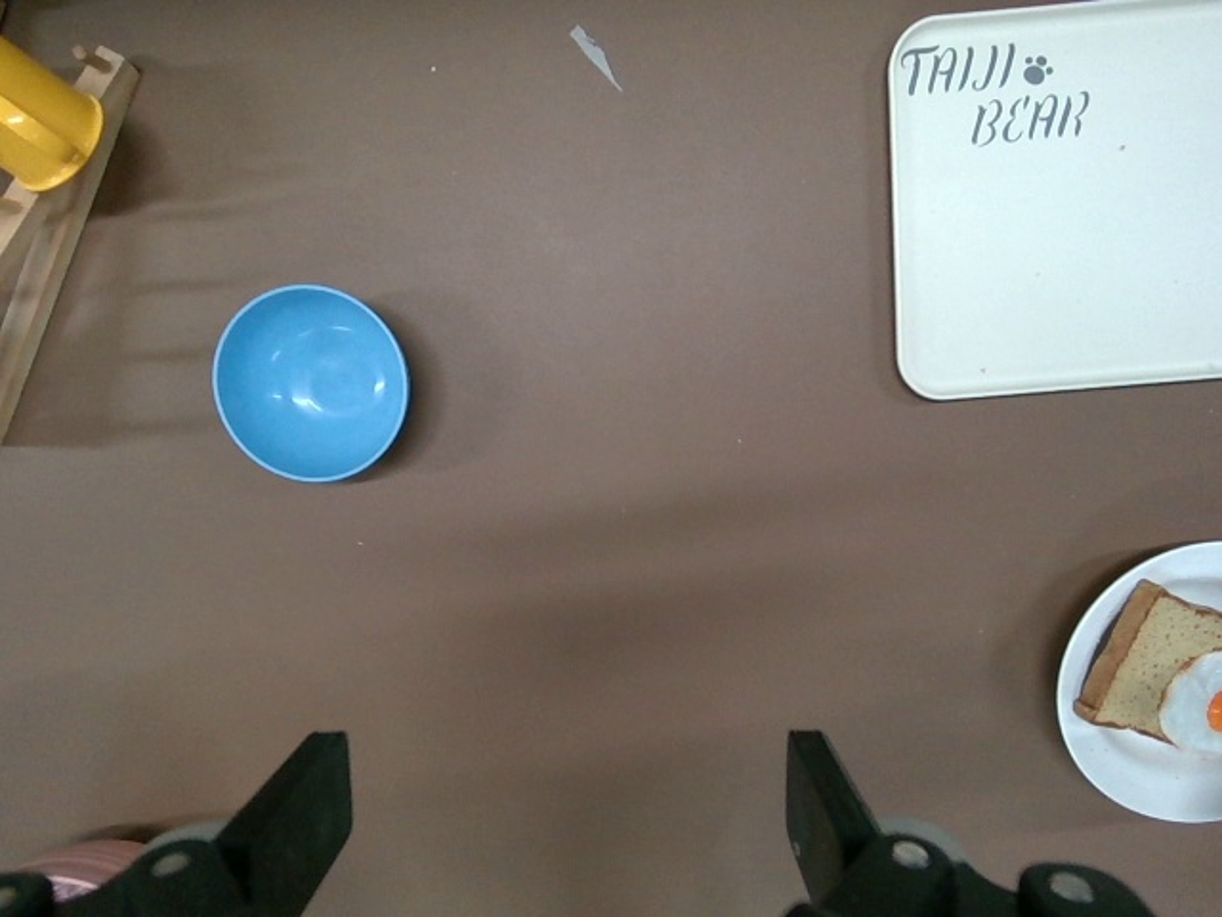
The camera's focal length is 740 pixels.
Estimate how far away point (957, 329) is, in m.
0.54
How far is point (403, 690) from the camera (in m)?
0.59
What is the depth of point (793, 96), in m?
0.52
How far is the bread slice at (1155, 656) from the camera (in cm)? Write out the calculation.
Physical size ≈ 10.6 cm
Opposite edges: (1116, 727), (1186, 602)
Size in pixels = √((1186 - 1116)² + (727 - 602)²) = 143 px
Depth = focal length × physical size / size in pixels = 740 × 10.6 / 143 = 54.9 cm
